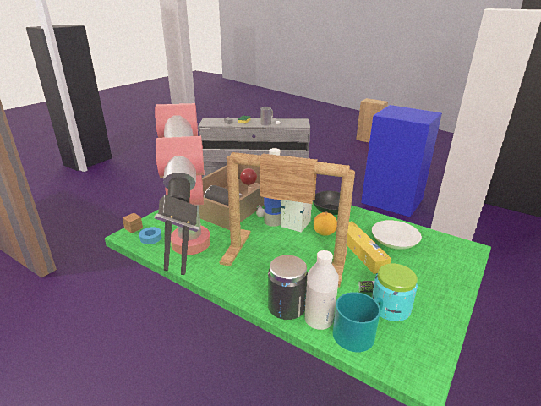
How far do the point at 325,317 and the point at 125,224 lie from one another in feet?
2.148

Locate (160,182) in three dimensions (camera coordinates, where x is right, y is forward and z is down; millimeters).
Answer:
(-825, 2875, -155)

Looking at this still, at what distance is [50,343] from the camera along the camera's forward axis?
1.556m

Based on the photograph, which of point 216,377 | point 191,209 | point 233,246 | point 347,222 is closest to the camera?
point 191,209

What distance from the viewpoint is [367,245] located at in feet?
3.289

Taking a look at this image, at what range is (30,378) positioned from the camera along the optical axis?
1.417m

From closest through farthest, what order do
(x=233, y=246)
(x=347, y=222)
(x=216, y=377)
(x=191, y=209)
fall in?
(x=191, y=209)
(x=347, y=222)
(x=233, y=246)
(x=216, y=377)

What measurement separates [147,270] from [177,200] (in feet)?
4.545

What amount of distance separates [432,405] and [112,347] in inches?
50.94

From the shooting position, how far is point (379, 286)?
0.807m

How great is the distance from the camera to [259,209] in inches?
46.84

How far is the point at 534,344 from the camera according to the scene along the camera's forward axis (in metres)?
1.569

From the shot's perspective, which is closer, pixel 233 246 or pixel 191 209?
pixel 191 209

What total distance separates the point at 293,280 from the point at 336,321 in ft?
0.379

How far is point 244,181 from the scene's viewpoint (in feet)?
4.251

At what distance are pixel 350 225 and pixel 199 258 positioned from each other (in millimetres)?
430

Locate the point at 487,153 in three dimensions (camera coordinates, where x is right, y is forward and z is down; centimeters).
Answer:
(102.3, 181.3, -23.3)

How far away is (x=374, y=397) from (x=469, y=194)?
1.126m

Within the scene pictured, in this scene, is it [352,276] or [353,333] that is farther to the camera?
[352,276]

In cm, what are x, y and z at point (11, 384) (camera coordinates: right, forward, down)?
(-94.1, 139.5, 65.8)

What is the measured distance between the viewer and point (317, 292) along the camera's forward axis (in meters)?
0.758

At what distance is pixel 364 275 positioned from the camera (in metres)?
0.959

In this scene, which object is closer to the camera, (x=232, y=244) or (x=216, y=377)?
(x=232, y=244)
